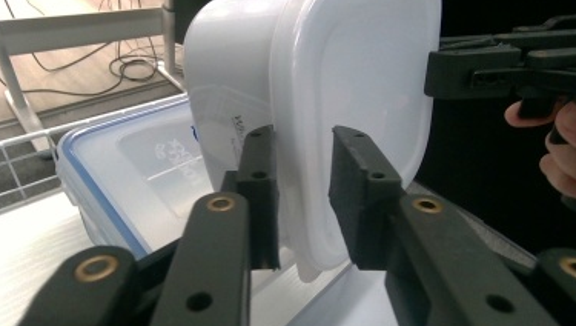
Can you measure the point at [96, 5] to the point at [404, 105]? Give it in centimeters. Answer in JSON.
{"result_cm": 246.6}
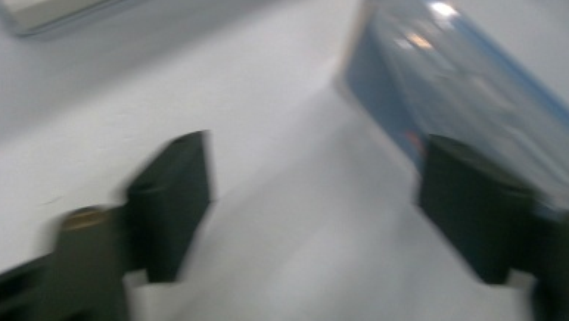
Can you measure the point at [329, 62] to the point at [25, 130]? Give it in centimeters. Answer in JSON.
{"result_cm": 13.8}
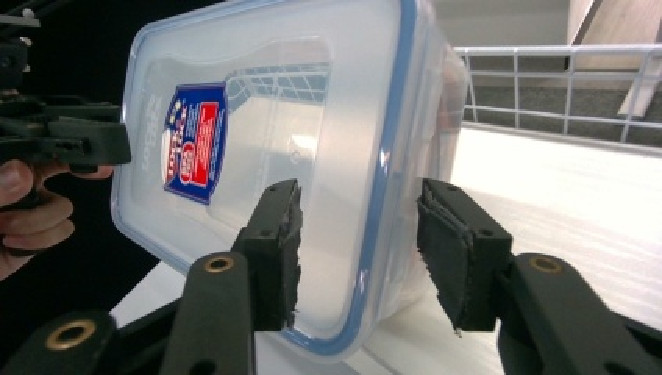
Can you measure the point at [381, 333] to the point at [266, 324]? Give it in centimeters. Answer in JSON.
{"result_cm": 29.0}
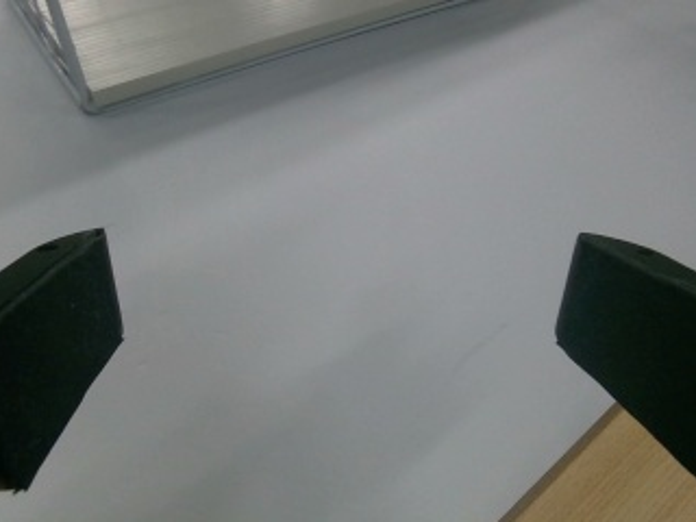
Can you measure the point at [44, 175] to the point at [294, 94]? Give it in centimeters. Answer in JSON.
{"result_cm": 14.0}
